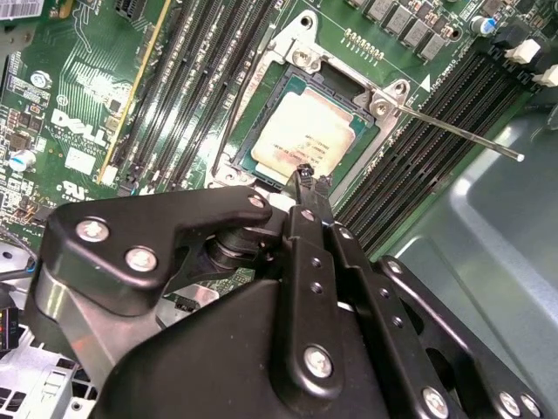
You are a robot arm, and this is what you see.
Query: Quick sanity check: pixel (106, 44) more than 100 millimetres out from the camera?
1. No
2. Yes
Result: 2
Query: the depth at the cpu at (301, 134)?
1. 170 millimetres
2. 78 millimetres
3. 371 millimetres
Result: 1
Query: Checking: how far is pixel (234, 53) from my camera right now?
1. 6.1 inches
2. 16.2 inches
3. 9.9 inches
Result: 1
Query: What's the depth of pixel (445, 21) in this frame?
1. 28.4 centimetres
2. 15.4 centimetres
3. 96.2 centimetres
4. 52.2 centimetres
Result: 2
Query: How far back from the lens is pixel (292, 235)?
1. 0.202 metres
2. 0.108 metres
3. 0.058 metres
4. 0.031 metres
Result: 2
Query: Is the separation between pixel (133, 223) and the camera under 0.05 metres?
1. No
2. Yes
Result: 1
